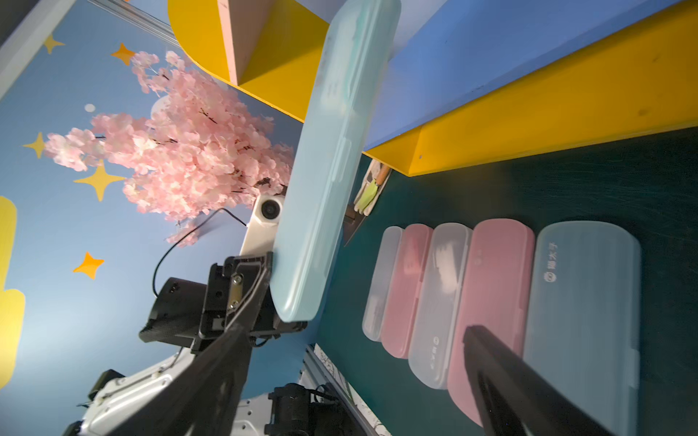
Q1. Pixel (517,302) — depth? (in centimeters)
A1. 26.9

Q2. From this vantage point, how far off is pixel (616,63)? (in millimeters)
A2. 266

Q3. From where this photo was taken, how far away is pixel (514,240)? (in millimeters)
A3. 294

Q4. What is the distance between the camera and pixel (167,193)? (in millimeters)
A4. 555

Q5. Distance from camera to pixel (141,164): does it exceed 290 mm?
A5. yes

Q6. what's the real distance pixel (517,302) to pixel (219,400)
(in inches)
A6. 11.7

